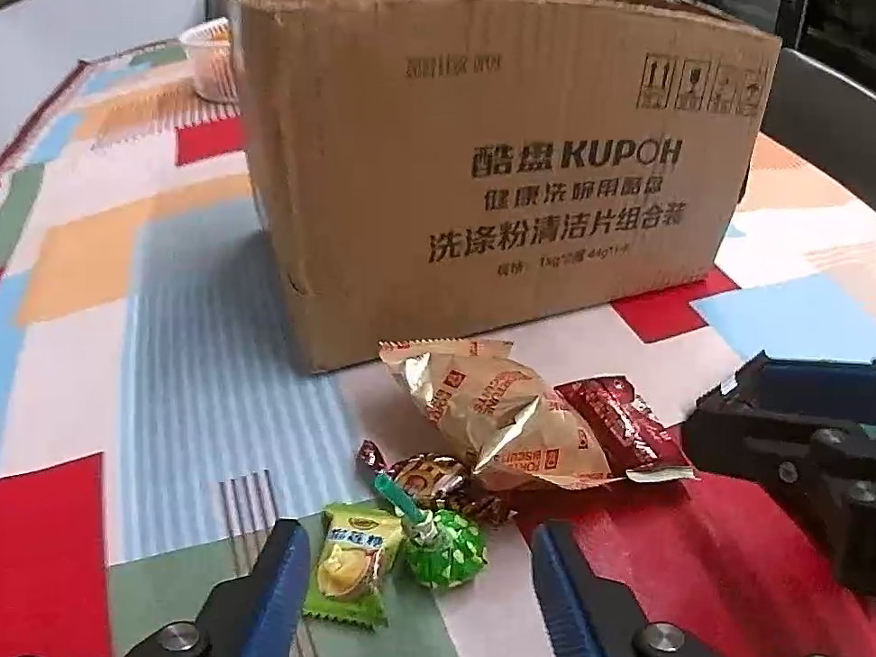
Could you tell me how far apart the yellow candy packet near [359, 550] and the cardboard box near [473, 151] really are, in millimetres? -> 139 mm
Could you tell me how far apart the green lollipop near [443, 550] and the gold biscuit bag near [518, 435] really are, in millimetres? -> 42 mm
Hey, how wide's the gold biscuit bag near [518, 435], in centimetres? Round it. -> 4 cm
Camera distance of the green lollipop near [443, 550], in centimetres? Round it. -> 16 cm
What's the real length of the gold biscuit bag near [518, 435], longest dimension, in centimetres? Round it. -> 7 cm
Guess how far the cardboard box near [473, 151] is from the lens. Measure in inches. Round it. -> 7 in
